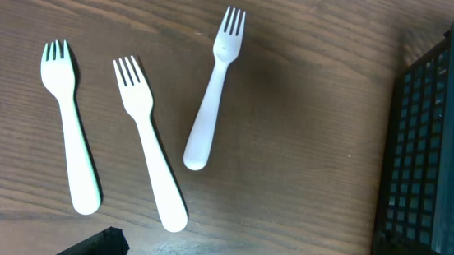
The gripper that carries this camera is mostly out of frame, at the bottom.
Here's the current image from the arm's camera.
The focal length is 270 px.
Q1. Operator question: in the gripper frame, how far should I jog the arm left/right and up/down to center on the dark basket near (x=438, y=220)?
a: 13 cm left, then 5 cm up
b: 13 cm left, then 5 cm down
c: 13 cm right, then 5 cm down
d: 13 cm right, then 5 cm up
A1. c: 13 cm right, then 5 cm down

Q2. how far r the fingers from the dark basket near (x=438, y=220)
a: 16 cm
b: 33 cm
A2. a: 16 cm

